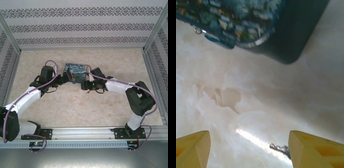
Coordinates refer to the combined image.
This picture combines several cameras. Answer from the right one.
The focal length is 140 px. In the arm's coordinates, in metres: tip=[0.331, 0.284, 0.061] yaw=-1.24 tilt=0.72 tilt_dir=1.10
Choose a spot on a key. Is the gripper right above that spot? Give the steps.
Key: pixel (280, 149)
Going straight down, the gripper lands at: (275, 122)
Offset right in the picture ≈ 0.004 m
Offset up in the picture ≈ -0.025 m
Picture right, in the arm's axes = (cos(yaw), sin(yaw)) = (cos(-1.24), sin(-1.24)) = (0.325, -0.946)
Picture up, in the arm's axes = (-sin(yaw), cos(yaw)) = (0.946, 0.325)
Move = offset right × picture right + offset up × picture up = 0.004 × (0.325, -0.946) + (-0.025) × (0.946, 0.325) = (-0.022, -0.012) m
Goal = tip + move = (0.331, 0.284) + (-0.022, -0.012) = (0.309, 0.272) m
Length of the move = √((-0.022)² + (-0.012)²) = 0.025 m
Lined up (within 0.02 m)? 0.025 ≥ 0.02, so no
